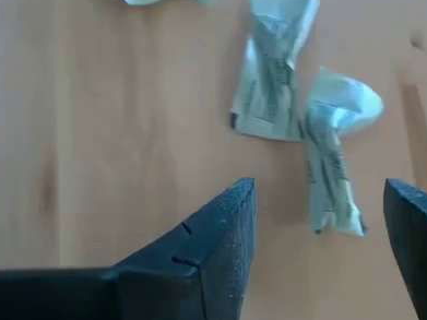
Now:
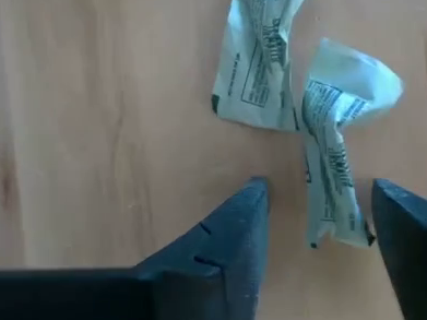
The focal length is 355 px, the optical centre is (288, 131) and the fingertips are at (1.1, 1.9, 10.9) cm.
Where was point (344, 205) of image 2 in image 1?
[341, 197]
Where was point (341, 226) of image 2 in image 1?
[339, 216]
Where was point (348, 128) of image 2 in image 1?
[344, 133]
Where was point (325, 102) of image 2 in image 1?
[324, 114]
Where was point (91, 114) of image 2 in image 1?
[127, 131]
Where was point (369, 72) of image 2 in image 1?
[356, 91]
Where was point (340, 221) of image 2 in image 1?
[338, 211]
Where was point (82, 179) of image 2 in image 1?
[116, 186]
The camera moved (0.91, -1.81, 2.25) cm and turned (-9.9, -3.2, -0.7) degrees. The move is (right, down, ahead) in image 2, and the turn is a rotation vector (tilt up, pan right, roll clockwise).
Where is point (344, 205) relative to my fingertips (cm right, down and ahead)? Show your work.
Match in image 1: (341, 197)
Lens distortion: small
Without the rotation = (341, 197) rotated by (9.9, 3.2, 0.7) degrees = (360, 136)
Parallax in y = 136 - 205 = -69 px
Pixels from centre = 136 - 131 = 5 px
Depth = (focal length * move down - pixels from centre * move ahead) / parallax = (355 * (-1.81) - 5 * 2.25) / (-69) = (-642.55 - 11.25) / (-69) = -653.8 / (-69) = 9.5 cm
Right of the camera = (x - centre x) * depth / focal length = (344 - 288) * 9.5 / 355 = 1.5 cm
Down from the camera = (y - centre y) * depth / focal length = (205 - 131) * 9.5 / 355 = 2.0 cm
From the fingertips = (right, down, depth) - fingertips = (1.5, 2.0, 9.5) - (1.1, 1.9, 10.9) = (0.4, 0.1, -1.4) cm
Would closing now pinch that exact spot? yes
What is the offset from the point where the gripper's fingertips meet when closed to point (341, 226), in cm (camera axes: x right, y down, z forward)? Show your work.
Match in image 1: (339, 216)
Lens distortion: small
Without the rotation = (339, 216) rotated by (9.9, 3.2, 0.7) degrees = (357, 154)
Parallax in y = 154 - 226 = -72 px
Pixels from centre = 154 - 131 = 23 px
Depth = (focal length * move down - pixels from centre * move ahead) / parallax = (355 * (-1.81) - 23 * 2.25) / (-72) = (-642.55 - 51.75) / (-72) = -694.3 / (-72) = 9.6 cm
Right of the camera = (x - centre x) * depth / focal length = (341 - 288) * 9.6 / 355 = 1.4 cm
Down from the camera = (y - centre y) * depth / focal length = (226 - 131) * 9.6 / 355 = 2.6 cm
From the fingertips = (right, down, depth) - fingertips = (1.4, 2.6, 9.6) - (1.1, 1.9, 10.9) = (0.3, 0.7, -1.3) cm
Would closing now pinch that exact spot? yes
